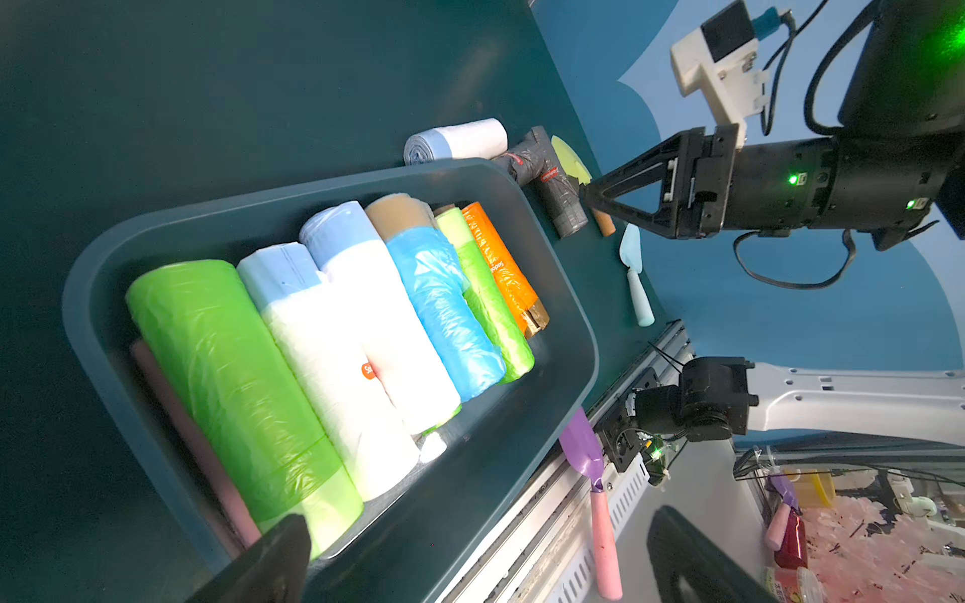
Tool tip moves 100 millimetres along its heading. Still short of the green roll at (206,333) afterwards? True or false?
false
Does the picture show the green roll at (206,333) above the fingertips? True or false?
True.
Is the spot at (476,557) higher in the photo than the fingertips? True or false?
False.
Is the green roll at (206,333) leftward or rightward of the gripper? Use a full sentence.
To bring the tool in line with the green roll at (206,333), nudge it left.
